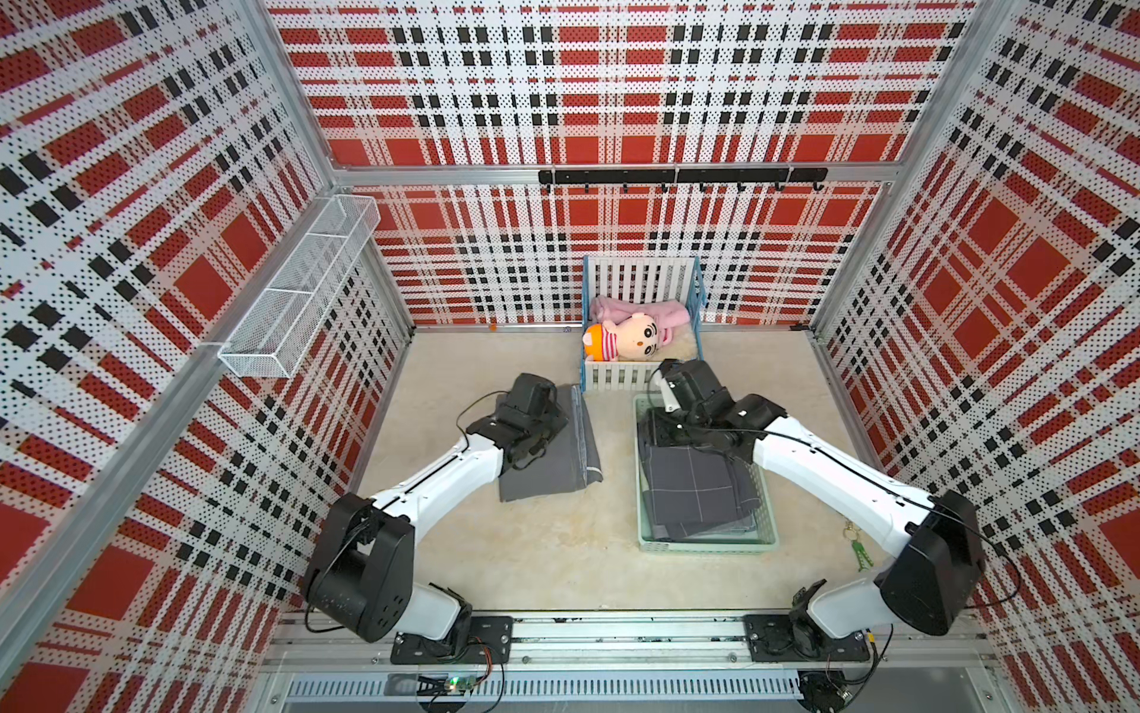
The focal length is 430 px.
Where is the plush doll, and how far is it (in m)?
(638, 336), 1.026 m
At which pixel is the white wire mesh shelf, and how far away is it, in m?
(272, 338), 0.699 m
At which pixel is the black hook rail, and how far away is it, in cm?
(663, 177), 89.3 cm
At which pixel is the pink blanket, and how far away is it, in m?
(602, 309), 1.079 m
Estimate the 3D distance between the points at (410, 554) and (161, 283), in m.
0.50
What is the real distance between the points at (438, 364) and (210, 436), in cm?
56.3
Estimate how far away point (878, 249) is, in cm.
102.6
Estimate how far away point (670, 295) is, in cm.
119.0
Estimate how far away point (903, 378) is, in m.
0.95
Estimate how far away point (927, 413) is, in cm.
87.6
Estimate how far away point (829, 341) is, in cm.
123.9
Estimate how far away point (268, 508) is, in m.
0.75
